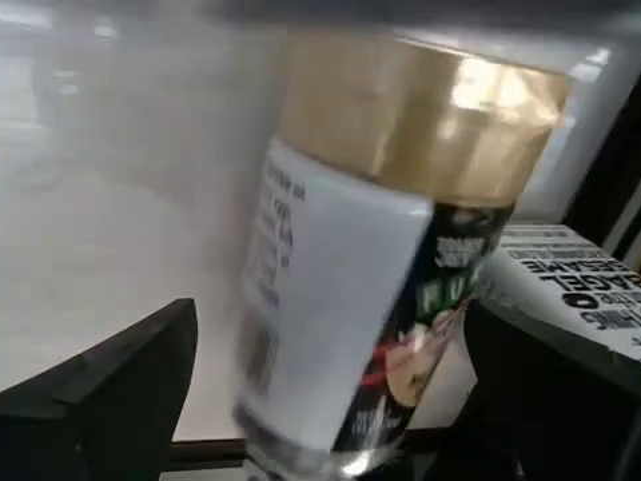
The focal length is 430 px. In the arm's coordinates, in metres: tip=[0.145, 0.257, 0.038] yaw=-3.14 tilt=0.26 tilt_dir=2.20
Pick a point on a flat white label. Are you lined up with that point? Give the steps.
Flat white label: pixel (592, 297)
Going straight down, the gripper lands at: (334, 316)
Gap right in the picture ≈ 0.071 m
Gap up in the picture ≈ 0.000 m
Picture right, in the arm's axes = (cos(yaw), sin(yaw)) = (cos(-3.14), sin(-3.14)) = (-1.000, -0.002)
Picture up, in the arm's axes = (-sin(yaw), cos(yaw)) = (0.002, -1.000)
Move = gap right × picture right + gap up × picture up = 0.071 × (-1.000, -0.002) + 0.000 × (0.002, -1.000) = (-0.071, 0.000) m
Goal = tip + move = (0.145, 0.257) + (-0.071, 0.000) = (0.074, 0.257) m
Distance to move = √((-0.071)² + 0.000²) = 0.071 m
Lined up (within 0.02 m)? 0.071 ≥ 0.02, so no
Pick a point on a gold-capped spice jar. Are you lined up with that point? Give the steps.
Gold-capped spice jar: pixel (373, 254)
Going straight down, the gripper lands at: (334, 316)
Gap right in the picture ≈ 0.004 m
Gap up in the picture ≈ 0.025 m
Picture right, in the arm's axes = (cos(yaw), sin(yaw)) = (cos(-3.14), sin(-3.14)) = (-1.000, -0.002)
Picture up, in the arm's axes = (-sin(yaw), cos(yaw)) = (0.002, -1.000)
Move = gap right × picture right + gap up × picture up = 0.004 × (-1.000, -0.002) + 0.025 × (0.002, -1.000) = (-0.004, -0.025) m
Goal = tip + move = (0.145, 0.257) + (-0.004, -0.025) = (0.141, 0.232) m
Distance to move = √((-0.004)² + (-0.025)²) = 0.025 m
Lined up (within 0.02 m)? 0.025 ≥ 0.02, so no
